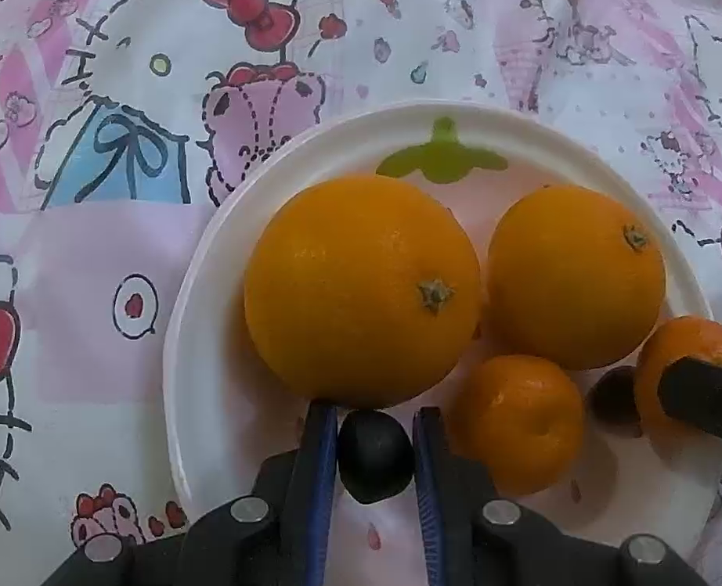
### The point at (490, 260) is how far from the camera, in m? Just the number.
0.151

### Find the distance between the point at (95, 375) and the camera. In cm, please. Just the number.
12.6

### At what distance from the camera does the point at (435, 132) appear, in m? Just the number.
0.164

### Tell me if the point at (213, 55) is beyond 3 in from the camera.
yes

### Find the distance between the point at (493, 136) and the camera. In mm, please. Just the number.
169

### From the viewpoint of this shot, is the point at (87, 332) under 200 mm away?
yes

